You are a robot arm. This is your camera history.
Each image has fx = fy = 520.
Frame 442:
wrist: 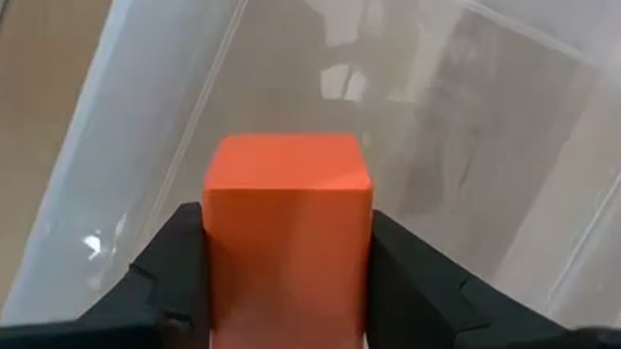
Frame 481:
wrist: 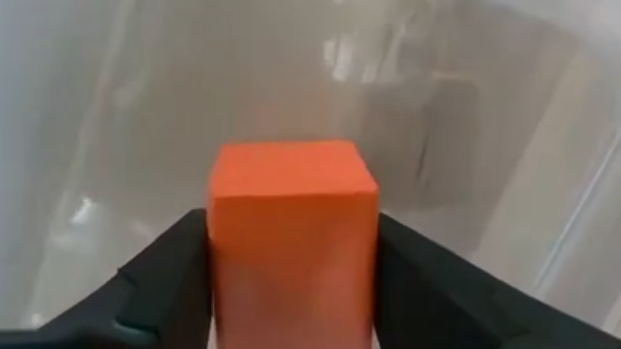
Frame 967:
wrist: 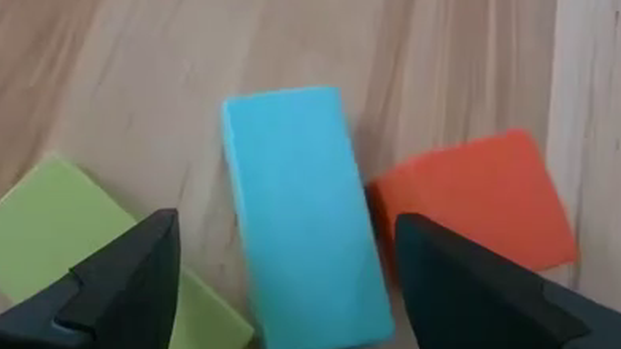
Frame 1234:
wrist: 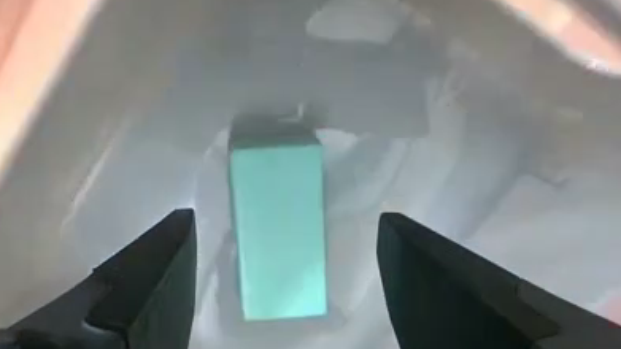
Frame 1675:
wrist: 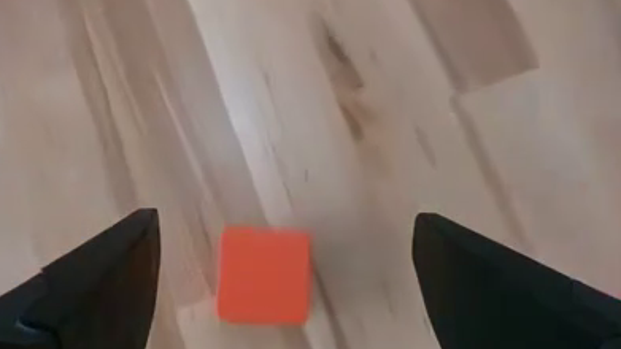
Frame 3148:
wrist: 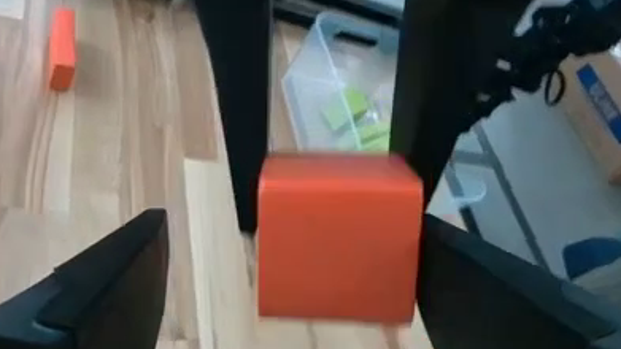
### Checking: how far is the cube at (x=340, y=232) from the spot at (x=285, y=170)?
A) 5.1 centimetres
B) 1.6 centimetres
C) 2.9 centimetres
B)

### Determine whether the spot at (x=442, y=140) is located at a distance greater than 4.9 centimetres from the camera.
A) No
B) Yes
B)

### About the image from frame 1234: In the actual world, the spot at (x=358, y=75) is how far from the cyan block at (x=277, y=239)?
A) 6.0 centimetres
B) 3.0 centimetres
A)

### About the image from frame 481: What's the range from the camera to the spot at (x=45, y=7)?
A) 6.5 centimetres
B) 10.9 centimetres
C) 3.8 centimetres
B)

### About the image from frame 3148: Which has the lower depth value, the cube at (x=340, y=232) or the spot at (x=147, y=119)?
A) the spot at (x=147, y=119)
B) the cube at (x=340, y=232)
B)

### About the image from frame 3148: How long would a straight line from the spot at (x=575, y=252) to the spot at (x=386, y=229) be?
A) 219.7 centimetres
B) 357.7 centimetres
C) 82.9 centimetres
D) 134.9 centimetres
D)

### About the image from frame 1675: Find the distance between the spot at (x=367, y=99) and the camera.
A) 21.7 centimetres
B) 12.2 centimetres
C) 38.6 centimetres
A)

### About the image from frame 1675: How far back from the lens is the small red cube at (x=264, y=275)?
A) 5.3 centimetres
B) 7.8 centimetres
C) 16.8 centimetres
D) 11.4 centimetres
C)

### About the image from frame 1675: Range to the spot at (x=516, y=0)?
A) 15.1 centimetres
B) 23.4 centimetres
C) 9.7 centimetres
B)

